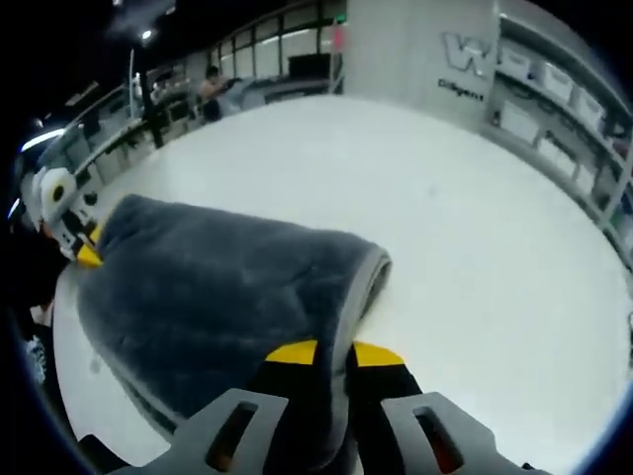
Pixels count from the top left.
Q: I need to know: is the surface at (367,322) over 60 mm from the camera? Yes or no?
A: Yes.
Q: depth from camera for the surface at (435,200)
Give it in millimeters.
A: 233 mm.
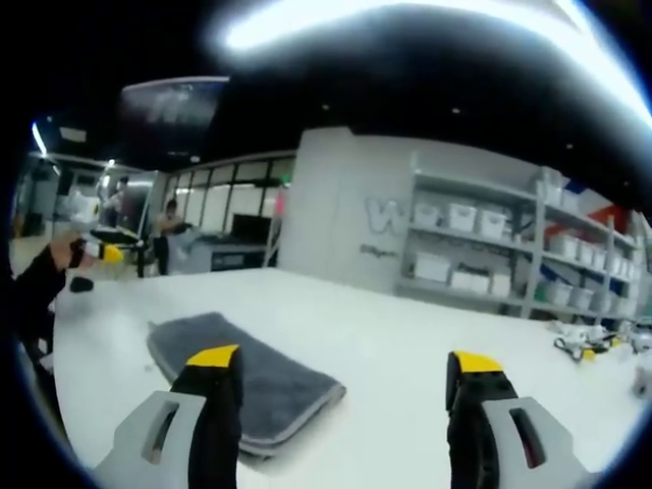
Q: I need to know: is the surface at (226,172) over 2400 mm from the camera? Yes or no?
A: Yes.
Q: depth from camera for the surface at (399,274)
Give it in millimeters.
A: 2098 mm.
